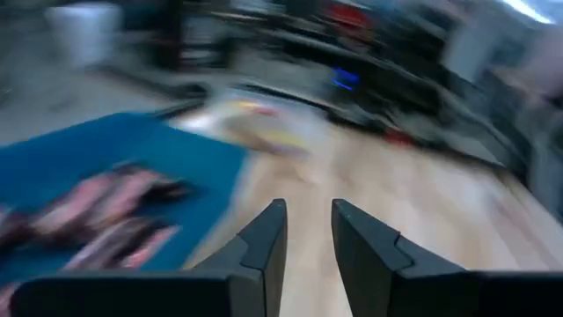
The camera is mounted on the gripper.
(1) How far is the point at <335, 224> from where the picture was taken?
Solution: 3.8 inches.
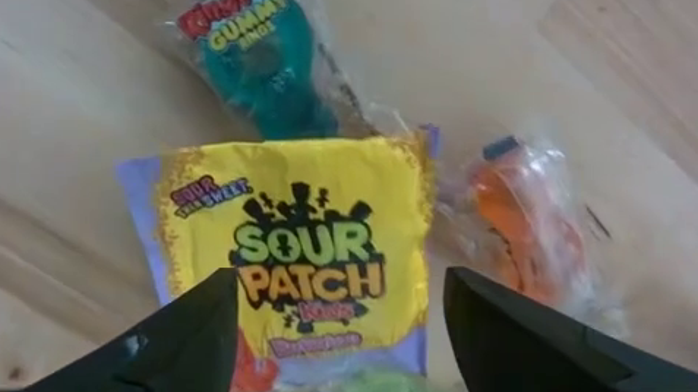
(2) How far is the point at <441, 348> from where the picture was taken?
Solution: 5.8 inches.
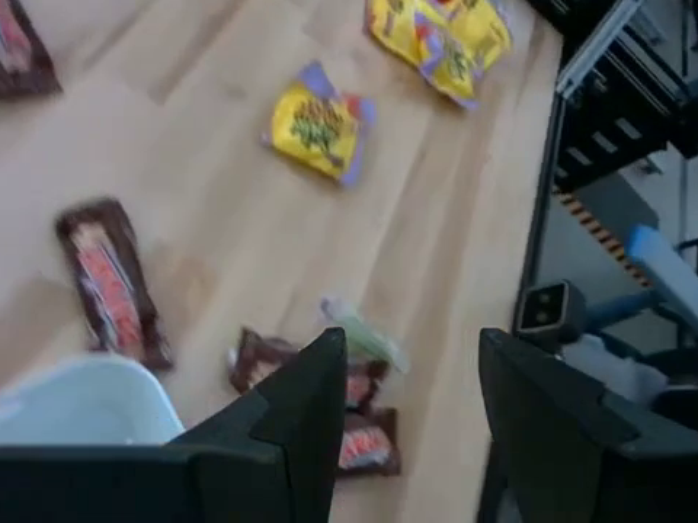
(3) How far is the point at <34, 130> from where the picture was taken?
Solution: 10.5 inches.
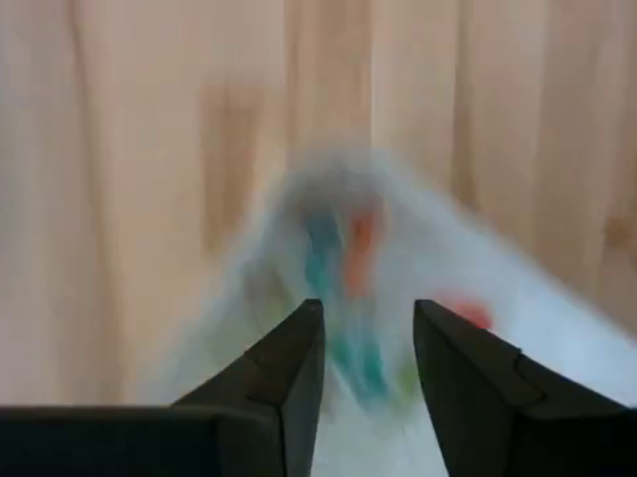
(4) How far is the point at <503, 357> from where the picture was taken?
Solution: 2.8 inches.
